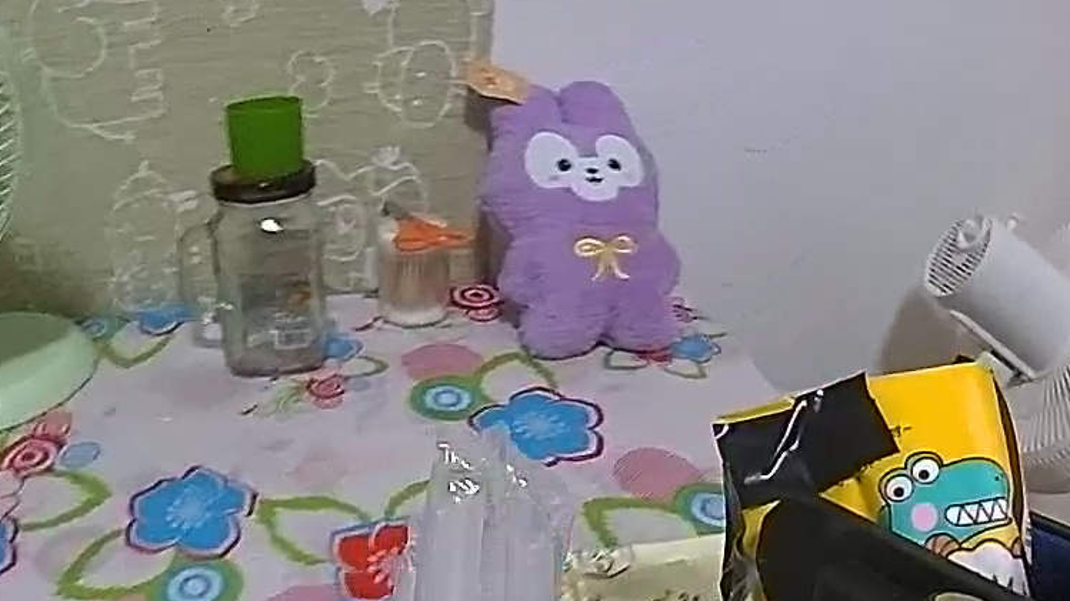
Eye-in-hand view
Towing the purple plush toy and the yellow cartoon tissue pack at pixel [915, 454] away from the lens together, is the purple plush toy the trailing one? no
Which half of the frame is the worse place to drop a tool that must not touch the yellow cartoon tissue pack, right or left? right
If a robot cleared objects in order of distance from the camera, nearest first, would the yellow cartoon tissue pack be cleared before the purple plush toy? yes
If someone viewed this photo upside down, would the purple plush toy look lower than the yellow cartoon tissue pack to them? yes
